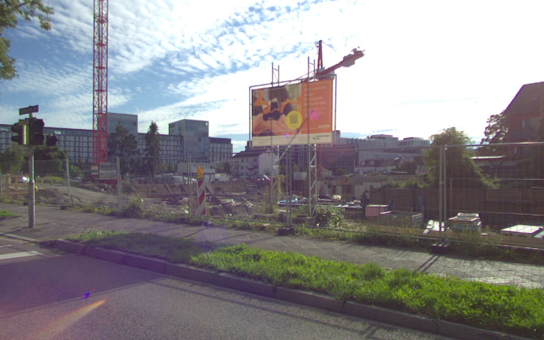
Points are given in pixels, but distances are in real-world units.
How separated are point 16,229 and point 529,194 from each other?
129ft

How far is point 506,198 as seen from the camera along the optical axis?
124 feet

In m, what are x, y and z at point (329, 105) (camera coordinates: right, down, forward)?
(1.70, -1.89, 12.29)

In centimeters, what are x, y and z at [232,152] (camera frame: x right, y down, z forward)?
(-107, -46, 1076)

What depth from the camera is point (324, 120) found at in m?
12.4

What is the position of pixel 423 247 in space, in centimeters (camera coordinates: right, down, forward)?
(295, 148, 823)

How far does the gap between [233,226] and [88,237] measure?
12.5 ft

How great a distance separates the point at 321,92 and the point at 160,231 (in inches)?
248

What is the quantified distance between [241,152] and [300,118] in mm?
2892

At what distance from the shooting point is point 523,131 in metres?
51.6

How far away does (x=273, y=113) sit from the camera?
43.7 feet

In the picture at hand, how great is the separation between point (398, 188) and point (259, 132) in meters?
33.4

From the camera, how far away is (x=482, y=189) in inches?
1530

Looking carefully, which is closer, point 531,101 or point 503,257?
point 503,257

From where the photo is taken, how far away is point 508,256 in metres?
7.55

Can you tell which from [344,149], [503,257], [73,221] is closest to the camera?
[503,257]

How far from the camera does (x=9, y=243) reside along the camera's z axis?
8.93 metres

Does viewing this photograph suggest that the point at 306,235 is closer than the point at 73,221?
Yes

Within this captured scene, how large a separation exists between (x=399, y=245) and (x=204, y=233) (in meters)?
4.39

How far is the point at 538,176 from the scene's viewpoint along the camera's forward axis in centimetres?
3849

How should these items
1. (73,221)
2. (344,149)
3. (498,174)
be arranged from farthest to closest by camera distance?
(498,174) → (73,221) → (344,149)

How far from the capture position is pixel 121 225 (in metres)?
10.9
